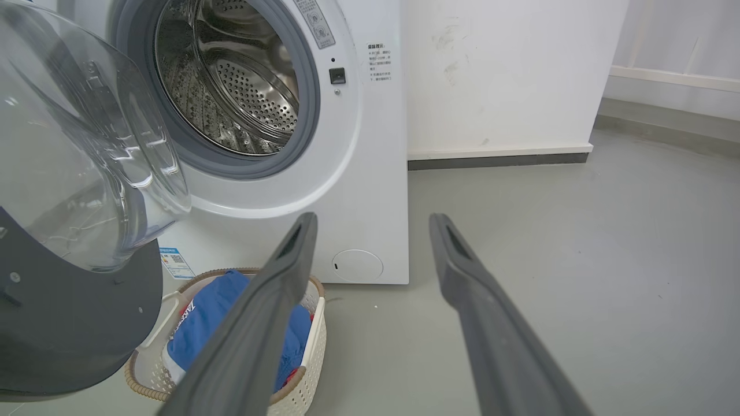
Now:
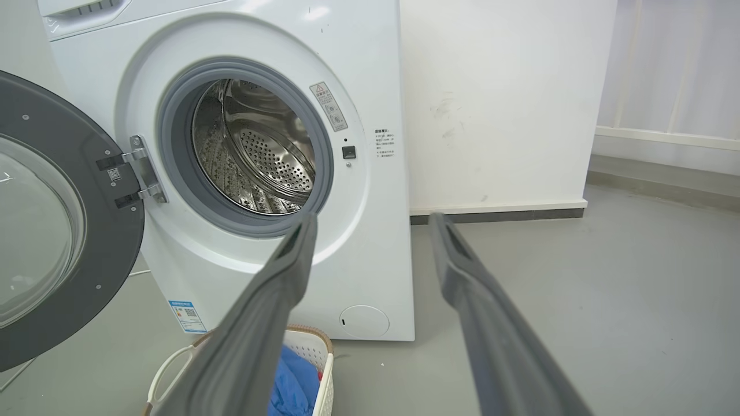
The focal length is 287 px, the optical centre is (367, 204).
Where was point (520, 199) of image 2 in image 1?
[523, 142]
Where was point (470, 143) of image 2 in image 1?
[475, 78]
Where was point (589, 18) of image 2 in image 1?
out of view
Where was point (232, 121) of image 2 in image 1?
[206, 50]
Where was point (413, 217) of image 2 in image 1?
[410, 162]
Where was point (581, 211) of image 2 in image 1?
[585, 156]
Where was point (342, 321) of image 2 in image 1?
[335, 265]
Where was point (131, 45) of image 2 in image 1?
out of view
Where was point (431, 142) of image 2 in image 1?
[432, 78]
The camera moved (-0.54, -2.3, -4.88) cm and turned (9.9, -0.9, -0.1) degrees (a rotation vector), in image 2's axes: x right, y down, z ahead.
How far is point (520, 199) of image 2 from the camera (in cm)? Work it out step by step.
In image 1: (523, 142)
Lens distortion: small
With the camera's turn undone = (523, 142) rotated by (-9.9, 0.9, 0.1) degrees = (525, 192)
Parallax in y = 192 - 199 = -7 px, too small to triangulate
Estimated depth: about 109.9 cm
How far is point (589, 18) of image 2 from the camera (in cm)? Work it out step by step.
In image 1: out of view, so can't triangulate
Estimated depth: about 82.5 cm
